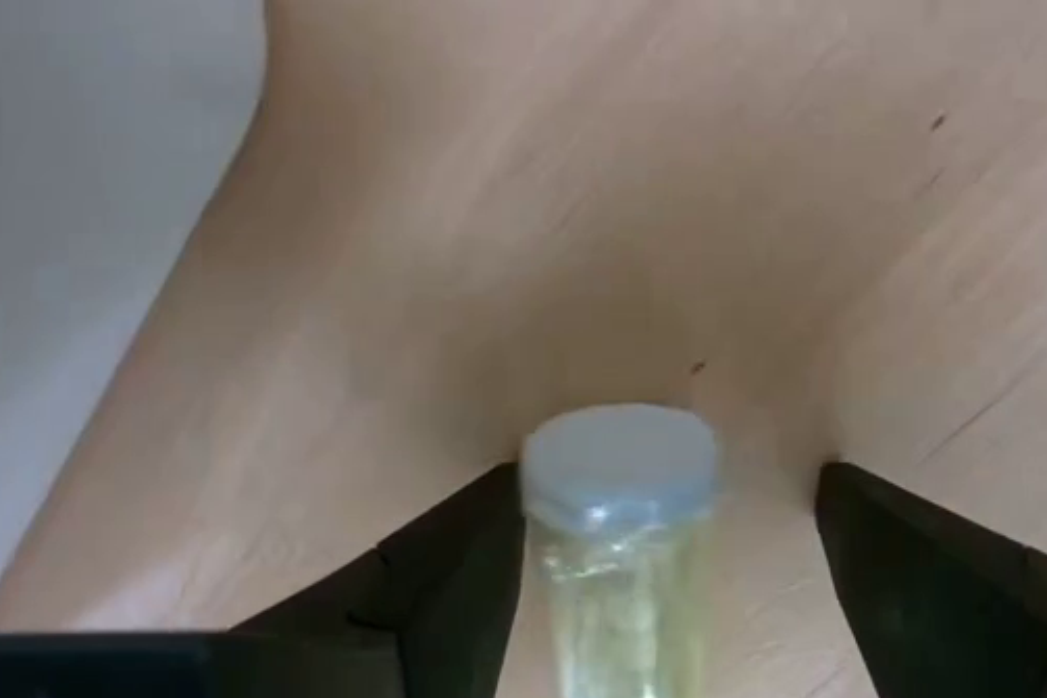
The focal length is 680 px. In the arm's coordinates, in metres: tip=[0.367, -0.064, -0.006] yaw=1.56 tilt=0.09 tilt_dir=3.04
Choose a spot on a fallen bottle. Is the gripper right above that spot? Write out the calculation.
Fallen bottle: pixel (617, 546)
Spot straight below the gripper: (669, 499)
Error right in the picture ≈ -0.008 m
Error up in the picture ≈ -0.003 m
Picture right, in the arm's axes = (cos(yaw), sin(yaw)) = (cos(1.56), sin(1.56)) = (0.011, 1.000)
Picture up, in the arm's axes = (-sin(yaw), cos(yaw)) = (-1.000, 0.011)
Move = error right × picture right + error up × picture up = -0.008 × (0.011, 1.000) + (-0.003) × (-1.000, 0.011) = (0.003, -0.008) m
Target = tip + move = (0.367, -0.064) + (0.003, -0.008) = (0.370, -0.072) m
Length of the move = √(0.003² + (-0.008)²) = 0.009 m
Lined up (within 0.02 m)? 0.009 < 0.02, so yes
